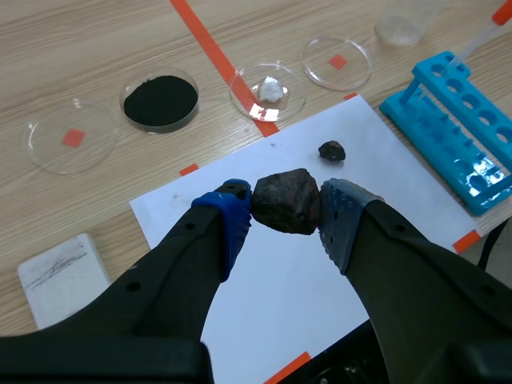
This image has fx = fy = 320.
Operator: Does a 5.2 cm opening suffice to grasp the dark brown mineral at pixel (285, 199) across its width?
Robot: Yes.
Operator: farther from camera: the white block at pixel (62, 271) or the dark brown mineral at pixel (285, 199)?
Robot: Of the white block at pixel (62, 271) and the dark brown mineral at pixel (285, 199), the one farther from the camera is the white block.
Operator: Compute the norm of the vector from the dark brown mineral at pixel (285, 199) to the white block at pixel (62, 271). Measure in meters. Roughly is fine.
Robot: The distance from the dark brown mineral at pixel (285, 199) to the white block at pixel (62, 271) is 0.23 m.
